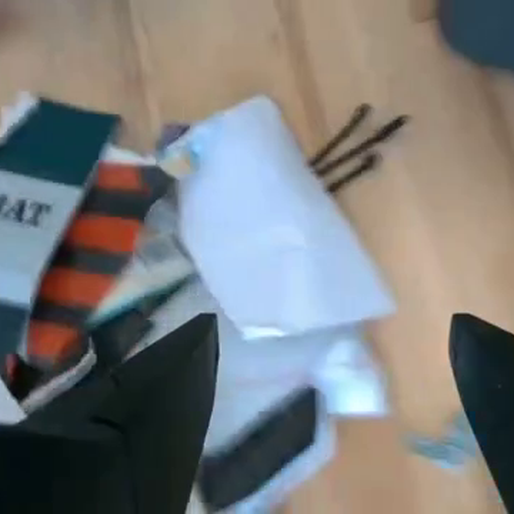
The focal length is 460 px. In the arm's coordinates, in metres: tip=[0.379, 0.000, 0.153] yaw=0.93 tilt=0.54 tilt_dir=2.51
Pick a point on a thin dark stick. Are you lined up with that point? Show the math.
Thin dark stick: pixel (363, 109)
Going straight down, the gripper lands at: (323, 337)
Gap right in the picture ≈ 0.026 m
Gap up in the picture ≈ 0.144 m
Picture right, in the arm's axes = (cos(yaw), sin(yaw)) = (cos(0.93), sin(0.93)) = (0.598, 0.802)
Picture up, in the arm's axes = (-sin(yaw), cos(yaw)) = (-0.802, 0.598)
Move = gap right · picture right + gap up · picture up = 0.026 · (0.598, 0.802) + 0.144 · (-0.802, 0.598) = (-0.100, 0.107) m
Goal = tip + move = (0.379, 0.000) + (-0.100, 0.107) = (0.279, 0.107) m
Distance to move = √((-0.100)² + 0.107²) = 0.146 m
Lined up (within 0.02 m)? 0.146 ≥ 0.02, so no
